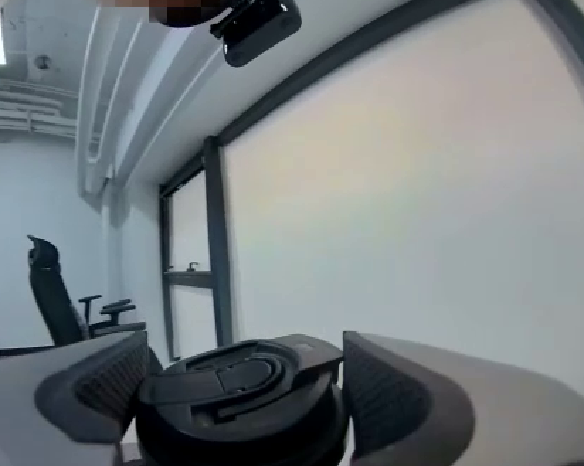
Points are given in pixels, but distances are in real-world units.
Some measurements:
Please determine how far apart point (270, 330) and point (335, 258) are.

Close to 49.5 cm.

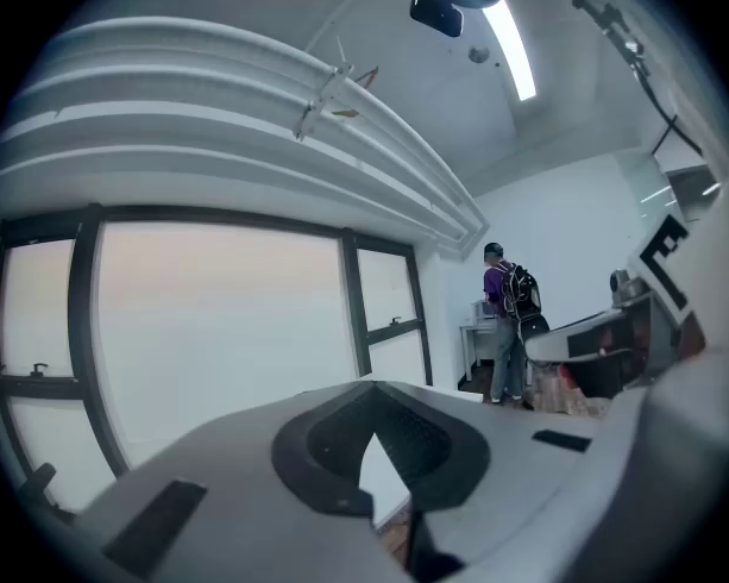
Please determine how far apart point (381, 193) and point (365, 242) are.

Close to 45.1 cm.

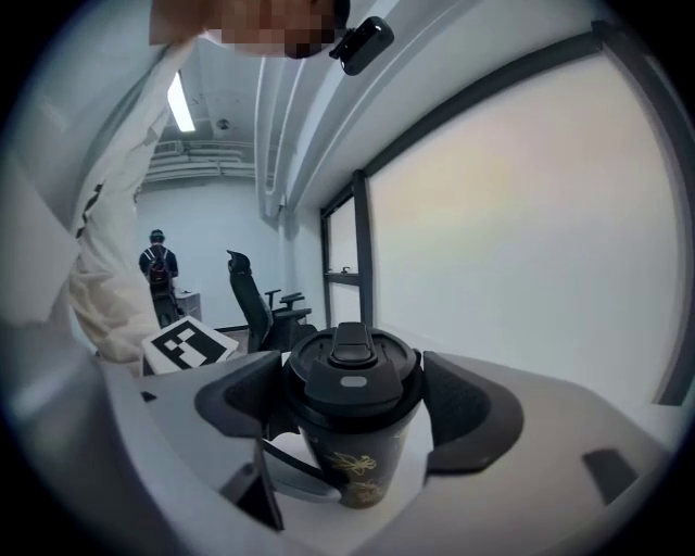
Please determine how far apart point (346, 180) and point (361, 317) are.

Close to 124.3 cm.

